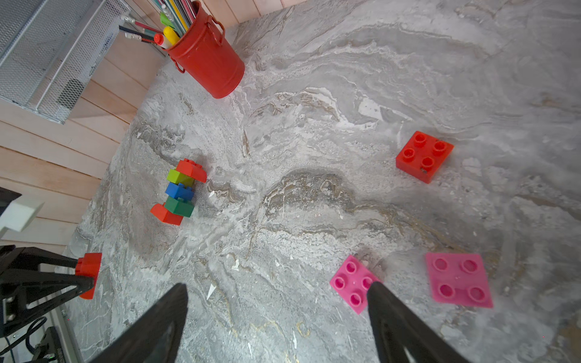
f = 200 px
the pink lego brick at pixel [458, 280]/the dark green brick at pixel [182, 208] closer to jaws: pink lego brick
